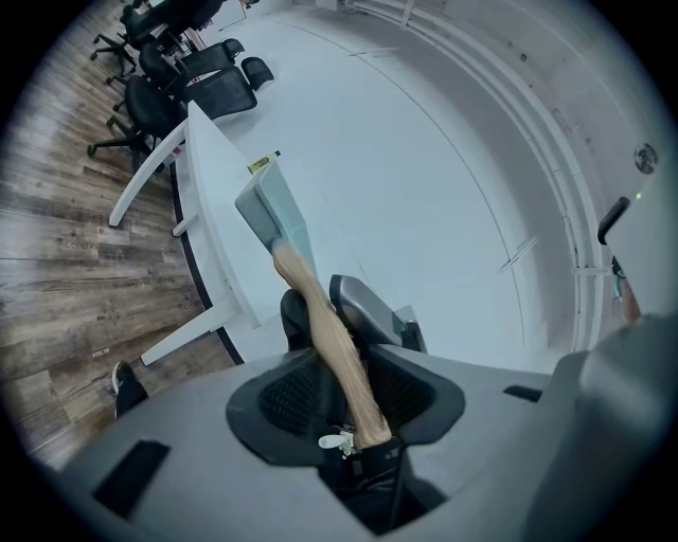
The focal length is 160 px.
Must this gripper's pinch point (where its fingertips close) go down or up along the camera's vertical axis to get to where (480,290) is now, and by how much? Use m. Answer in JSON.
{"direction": "down", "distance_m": 0.088}

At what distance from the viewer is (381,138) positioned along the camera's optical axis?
93.2 centimetres

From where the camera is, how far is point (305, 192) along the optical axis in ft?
3.04

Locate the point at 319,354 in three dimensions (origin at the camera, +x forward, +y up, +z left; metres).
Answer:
(0.101, -0.057, 0.014)

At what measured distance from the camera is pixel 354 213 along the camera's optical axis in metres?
0.91

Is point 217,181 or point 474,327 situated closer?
point 217,181

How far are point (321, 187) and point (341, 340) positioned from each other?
999mm

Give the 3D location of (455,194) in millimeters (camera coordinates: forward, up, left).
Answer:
(904, 522, -794)

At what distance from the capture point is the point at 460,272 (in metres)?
0.89

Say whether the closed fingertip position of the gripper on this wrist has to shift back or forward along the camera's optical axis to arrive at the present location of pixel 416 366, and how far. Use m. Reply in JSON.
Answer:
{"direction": "back", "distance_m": 0.039}

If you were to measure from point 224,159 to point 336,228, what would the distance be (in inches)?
25.80

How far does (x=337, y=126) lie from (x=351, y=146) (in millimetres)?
231

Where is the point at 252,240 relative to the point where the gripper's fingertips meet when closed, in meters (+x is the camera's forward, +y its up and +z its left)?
(0.381, 0.150, 0.297)

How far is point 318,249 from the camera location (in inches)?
35.85

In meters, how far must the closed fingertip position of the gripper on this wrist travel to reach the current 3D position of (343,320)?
0.02

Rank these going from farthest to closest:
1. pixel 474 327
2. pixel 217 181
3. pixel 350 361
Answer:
pixel 474 327 > pixel 217 181 > pixel 350 361

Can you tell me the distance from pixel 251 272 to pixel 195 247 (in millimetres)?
1013

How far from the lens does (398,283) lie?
895 mm

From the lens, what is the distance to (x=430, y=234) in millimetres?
900

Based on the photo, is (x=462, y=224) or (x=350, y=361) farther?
(x=462, y=224)

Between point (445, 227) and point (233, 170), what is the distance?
3.956 ft

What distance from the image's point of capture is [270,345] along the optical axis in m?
0.91

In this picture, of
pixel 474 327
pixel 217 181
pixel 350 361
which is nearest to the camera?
pixel 350 361

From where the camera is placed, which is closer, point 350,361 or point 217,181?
point 350,361

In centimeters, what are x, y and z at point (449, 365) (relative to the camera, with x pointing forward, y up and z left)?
(6.5, -4.9, -5.6)

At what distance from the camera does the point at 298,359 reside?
3.41 inches

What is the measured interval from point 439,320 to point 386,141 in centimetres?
126.1
